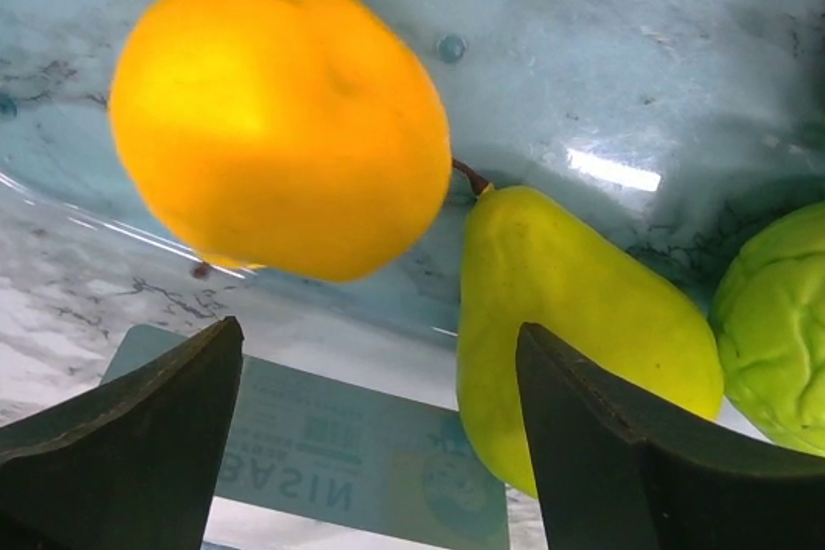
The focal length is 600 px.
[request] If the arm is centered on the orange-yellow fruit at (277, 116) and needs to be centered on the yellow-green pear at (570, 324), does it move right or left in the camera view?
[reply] right
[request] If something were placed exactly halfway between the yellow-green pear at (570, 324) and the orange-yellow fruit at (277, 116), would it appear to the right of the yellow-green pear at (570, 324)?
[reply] no
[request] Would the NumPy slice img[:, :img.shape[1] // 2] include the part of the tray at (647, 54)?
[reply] no
